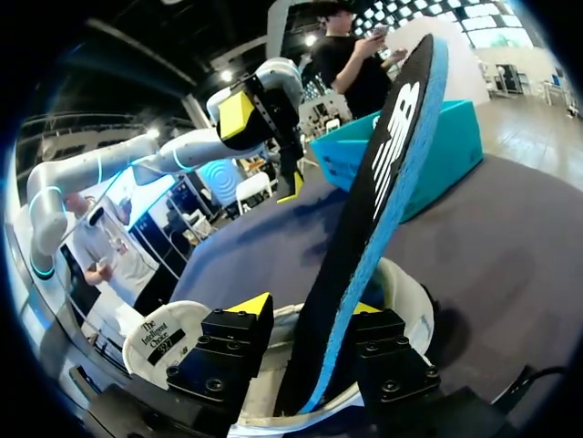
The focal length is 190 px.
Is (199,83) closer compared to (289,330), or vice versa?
(289,330)

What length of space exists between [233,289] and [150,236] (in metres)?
2.764

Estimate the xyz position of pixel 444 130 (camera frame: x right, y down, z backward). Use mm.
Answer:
(236, -159, -229)

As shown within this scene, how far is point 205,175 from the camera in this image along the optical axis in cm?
288.6

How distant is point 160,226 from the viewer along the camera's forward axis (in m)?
2.711

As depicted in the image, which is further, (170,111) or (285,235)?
(170,111)

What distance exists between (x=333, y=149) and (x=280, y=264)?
0.861 ft

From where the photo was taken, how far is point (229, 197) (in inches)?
123.07

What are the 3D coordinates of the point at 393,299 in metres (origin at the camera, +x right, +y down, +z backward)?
(0.050, 0.042, -0.093)

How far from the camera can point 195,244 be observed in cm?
354.8

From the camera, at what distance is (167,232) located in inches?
109.57

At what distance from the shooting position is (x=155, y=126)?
15.021ft

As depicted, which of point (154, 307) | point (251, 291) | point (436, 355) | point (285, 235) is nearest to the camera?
point (436, 355)

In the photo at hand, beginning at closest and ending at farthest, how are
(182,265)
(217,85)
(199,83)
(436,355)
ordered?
(436,355), (182,265), (199,83), (217,85)

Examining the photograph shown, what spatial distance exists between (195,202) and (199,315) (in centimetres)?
502.7

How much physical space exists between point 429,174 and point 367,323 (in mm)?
280

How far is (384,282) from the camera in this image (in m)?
0.103

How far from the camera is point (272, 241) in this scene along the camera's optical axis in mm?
466

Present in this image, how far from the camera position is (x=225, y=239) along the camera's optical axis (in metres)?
0.675

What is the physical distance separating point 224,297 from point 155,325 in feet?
1.013

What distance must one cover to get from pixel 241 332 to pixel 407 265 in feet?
0.710

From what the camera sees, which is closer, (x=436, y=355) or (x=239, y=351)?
(x=239, y=351)

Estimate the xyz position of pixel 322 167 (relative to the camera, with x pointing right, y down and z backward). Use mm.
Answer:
(54, -175, -572)
